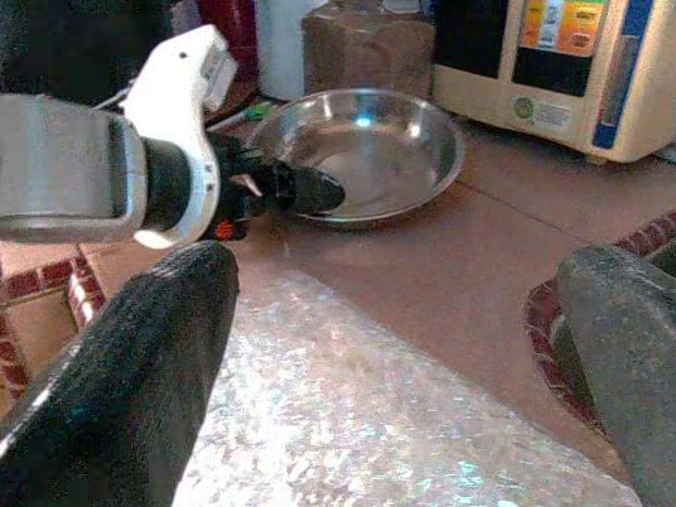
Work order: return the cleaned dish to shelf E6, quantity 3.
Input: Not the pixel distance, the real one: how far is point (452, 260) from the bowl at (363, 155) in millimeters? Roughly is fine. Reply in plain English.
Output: They're about 139mm apart.
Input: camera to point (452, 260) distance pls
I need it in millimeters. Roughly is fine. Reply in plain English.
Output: It's 326mm away.
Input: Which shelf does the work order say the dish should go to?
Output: Shelf E6
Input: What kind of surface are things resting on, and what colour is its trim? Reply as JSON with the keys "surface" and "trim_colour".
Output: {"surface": "tiled countertop", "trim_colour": "dark red"}
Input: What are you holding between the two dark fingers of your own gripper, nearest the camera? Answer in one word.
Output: Nothing
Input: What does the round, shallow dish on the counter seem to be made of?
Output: It seems to be made of shiny metal, such as stainless steel.
